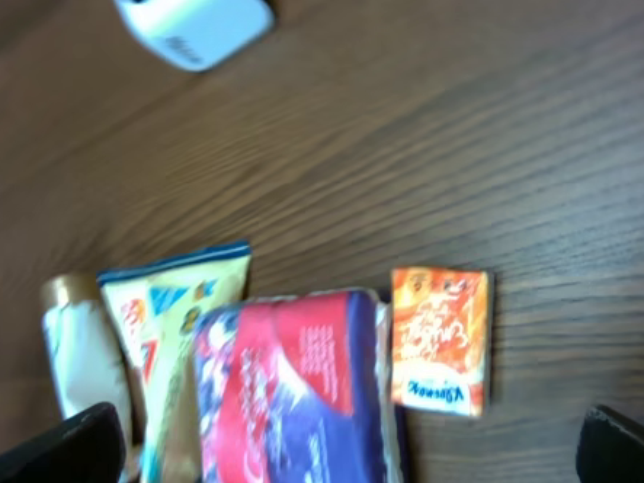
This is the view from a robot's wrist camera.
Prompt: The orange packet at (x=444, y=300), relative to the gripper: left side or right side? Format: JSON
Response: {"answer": "right"}

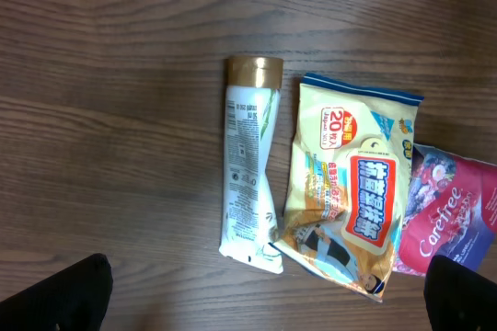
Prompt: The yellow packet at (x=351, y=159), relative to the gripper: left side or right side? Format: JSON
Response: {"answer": "right"}

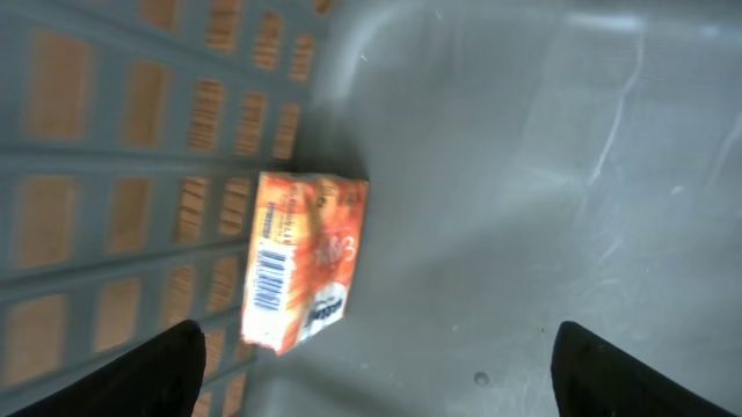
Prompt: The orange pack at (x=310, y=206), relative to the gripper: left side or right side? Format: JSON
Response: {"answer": "left"}

